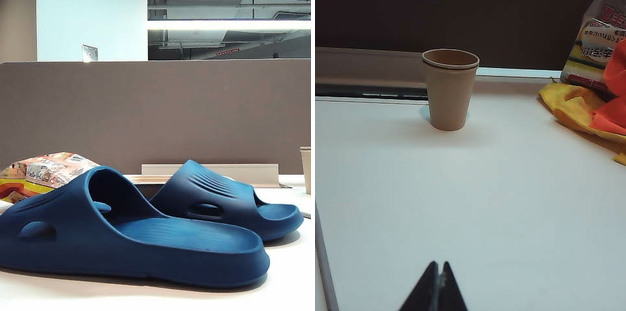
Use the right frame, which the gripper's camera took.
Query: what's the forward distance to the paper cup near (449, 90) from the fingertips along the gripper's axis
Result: 0.31 m.
